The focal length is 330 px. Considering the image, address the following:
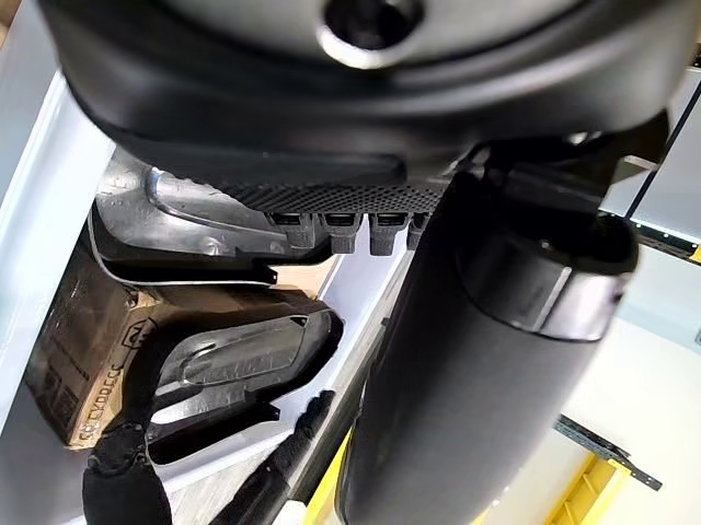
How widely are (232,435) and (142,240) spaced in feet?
0.891

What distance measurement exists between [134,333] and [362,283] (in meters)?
0.296

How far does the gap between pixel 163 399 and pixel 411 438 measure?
0.314 m

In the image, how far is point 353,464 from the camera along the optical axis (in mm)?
82

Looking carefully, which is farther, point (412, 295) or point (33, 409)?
point (33, 409)

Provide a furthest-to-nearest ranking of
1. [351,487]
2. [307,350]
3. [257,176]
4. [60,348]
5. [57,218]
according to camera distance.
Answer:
[307,350] → [60,348] → [57,218] → [351,487] → [257,176]

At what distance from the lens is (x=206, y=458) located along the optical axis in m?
0.359

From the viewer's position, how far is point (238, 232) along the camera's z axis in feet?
0.985

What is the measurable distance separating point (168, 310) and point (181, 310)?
1.1cm

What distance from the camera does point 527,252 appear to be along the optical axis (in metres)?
0.048

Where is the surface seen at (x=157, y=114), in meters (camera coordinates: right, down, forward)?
(-0.030, -0.023, 0.046)

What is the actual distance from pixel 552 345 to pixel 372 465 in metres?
0.048

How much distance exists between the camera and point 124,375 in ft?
0.842

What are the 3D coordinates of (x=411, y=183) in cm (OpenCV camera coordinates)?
(1.1, -2.3, 8.2)

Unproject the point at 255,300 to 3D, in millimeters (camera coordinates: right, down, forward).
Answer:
(-126, 25, 366)

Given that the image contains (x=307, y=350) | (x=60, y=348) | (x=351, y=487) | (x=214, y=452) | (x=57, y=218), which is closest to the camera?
(x=351, y=487)

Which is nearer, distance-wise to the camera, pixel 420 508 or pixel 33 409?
pixel 420 508

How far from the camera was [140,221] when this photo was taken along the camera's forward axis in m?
0.242

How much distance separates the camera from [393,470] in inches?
2.84

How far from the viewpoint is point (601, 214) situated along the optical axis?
5.4cm

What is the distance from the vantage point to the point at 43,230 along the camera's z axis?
14.3 centimetres

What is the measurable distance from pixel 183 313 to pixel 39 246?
0.144m

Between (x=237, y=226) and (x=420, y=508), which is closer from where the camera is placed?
(x=420, y=508)
